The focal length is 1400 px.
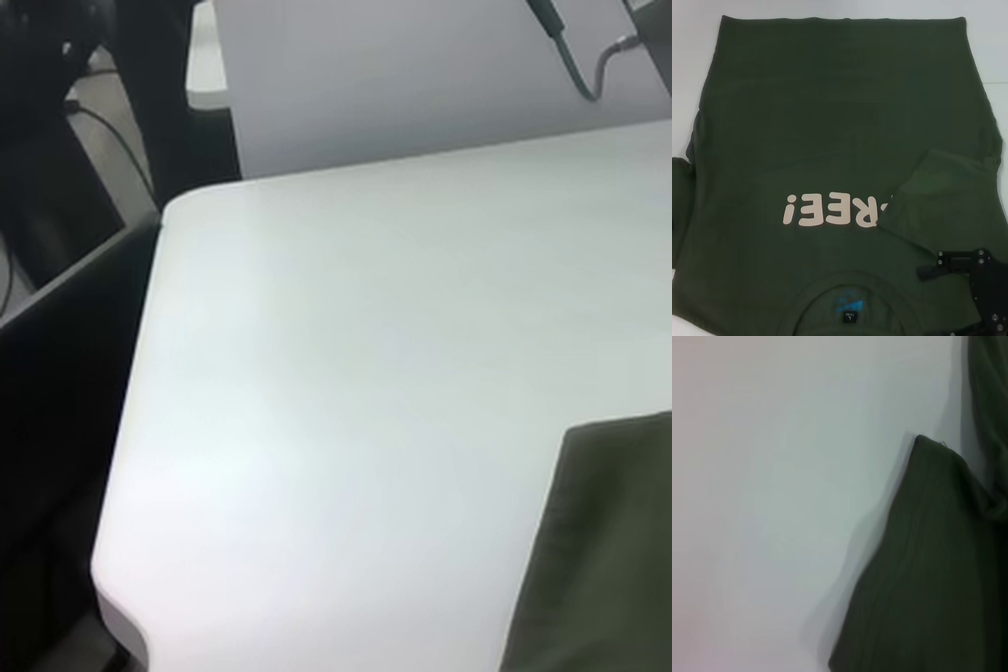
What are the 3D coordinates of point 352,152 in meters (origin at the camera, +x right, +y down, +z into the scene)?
(0.010, -0.111, 0.845)

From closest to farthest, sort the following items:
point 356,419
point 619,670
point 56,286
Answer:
1. point 619,670
2. point 356,419
3. point 56,286

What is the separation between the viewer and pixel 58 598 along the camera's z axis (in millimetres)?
767

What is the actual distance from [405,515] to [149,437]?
0.411ft

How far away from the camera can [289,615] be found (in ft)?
1.478

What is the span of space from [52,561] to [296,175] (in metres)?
0.256

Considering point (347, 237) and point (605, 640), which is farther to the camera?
point (347, 237)

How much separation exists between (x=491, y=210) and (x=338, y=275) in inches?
3.93

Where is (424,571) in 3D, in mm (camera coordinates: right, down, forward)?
(29, 77, 460)

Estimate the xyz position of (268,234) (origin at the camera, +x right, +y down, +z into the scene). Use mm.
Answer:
(-36, -54, 743)

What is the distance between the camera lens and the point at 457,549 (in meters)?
0.468

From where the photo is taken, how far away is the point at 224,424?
56.6 centimetres

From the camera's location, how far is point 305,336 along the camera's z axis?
62.8cm

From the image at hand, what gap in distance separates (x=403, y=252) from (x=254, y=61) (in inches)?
7.50

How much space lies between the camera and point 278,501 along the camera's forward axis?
51.0 cm

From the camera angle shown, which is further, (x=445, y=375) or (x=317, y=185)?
(x=317, y=185)

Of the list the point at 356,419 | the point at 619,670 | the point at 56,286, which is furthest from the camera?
the point at 56,286

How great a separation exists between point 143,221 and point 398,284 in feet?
0.575

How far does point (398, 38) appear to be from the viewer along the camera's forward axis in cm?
81.3

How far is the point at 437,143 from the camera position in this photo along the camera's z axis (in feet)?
2.762

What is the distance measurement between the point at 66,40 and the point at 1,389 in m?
0.981

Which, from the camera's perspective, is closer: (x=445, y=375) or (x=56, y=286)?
(x=445, y=375)

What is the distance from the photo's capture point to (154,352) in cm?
63.5
